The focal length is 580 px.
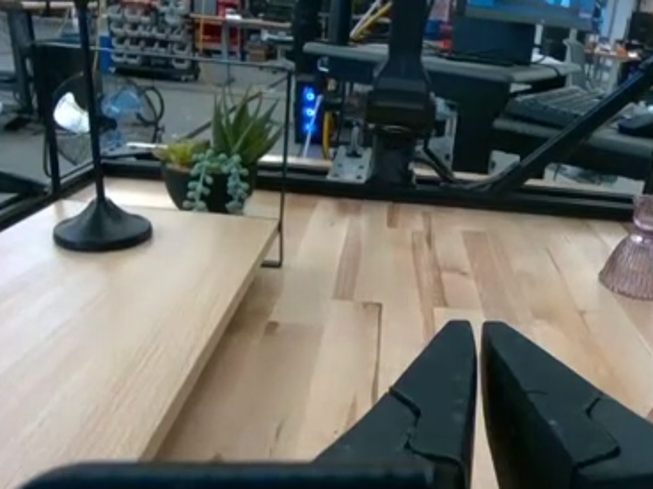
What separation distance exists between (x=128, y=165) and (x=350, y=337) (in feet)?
1.28

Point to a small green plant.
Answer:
(217, 160)

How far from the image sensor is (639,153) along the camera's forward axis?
90.1 centimetres

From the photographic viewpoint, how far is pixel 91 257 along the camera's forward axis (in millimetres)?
444

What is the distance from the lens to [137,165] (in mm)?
712

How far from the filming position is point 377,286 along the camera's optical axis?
0.53 m

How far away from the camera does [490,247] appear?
60.6 centimetres

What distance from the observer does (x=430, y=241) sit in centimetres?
61.4

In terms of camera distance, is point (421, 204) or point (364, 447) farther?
point (421, 204)

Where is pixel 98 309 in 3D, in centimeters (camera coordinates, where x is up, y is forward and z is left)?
(-4.0, 38.2, 13.8)

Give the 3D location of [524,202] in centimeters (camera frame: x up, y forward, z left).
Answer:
(5.6, 73.6, -26.3)

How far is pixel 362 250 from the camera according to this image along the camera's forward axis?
592 millimetres

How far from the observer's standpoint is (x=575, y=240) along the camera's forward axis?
0.63 meters

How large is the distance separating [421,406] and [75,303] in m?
0.36

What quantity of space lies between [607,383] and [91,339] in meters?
0.36

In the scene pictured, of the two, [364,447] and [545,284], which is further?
[545,284]

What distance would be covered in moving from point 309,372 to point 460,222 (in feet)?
1.03

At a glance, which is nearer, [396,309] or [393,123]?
[396,309]
